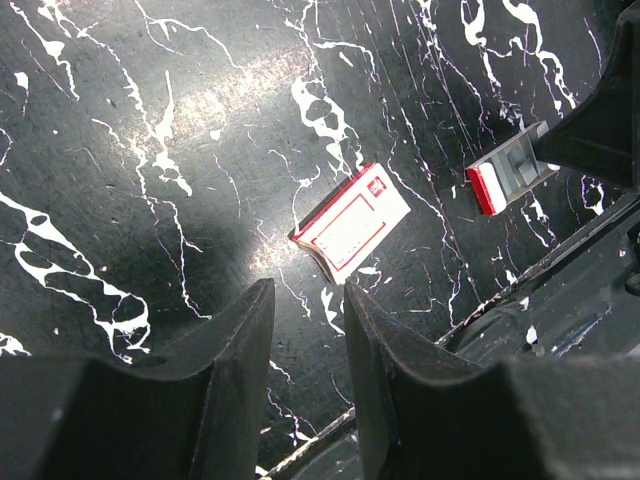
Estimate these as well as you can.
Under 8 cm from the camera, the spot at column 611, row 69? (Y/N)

N.

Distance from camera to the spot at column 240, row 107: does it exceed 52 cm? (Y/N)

N.

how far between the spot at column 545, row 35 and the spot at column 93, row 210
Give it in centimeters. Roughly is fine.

Around 32 cm.

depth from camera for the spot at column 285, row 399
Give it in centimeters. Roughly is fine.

Around 25 cm.

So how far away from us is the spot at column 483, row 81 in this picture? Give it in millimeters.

Around 269 mm.

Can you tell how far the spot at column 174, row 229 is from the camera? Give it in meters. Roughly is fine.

Around 0.21 m.

